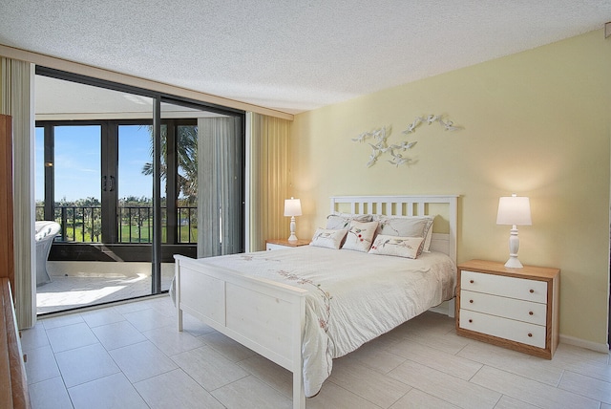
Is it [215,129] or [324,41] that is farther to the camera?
[215,129]

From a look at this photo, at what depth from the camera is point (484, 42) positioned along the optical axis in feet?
9.52

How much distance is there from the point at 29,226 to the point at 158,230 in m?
1.25

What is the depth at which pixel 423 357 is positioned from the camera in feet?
8.49

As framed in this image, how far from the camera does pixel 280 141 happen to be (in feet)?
17.3

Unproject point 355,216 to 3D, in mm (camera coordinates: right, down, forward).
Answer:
(608, 145, 4117)

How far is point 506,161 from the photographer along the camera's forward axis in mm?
3182

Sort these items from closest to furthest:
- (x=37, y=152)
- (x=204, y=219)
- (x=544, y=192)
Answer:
(x=544, y=192), (x=37, y=152), (x=204, y=219)

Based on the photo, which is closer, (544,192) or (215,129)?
(544,192)

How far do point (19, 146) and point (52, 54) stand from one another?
912mm

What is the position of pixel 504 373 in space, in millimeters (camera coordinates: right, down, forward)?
(1381, 1169, 2354)

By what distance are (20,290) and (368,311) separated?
3.13m

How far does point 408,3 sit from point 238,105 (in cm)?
288

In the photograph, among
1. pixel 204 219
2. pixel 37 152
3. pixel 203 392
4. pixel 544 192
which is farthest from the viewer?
pixel 204 219

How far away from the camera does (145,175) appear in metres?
4.57

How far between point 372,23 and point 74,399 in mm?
3202

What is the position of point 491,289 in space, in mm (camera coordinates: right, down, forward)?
(1538, 700, 2811)

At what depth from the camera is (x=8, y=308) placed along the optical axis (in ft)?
4.77

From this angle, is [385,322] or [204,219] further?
[204,219]

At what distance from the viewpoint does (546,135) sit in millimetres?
2953

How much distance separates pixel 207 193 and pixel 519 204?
3681 millimetres

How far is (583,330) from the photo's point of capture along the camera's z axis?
2766mm

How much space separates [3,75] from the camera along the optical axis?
3.04m
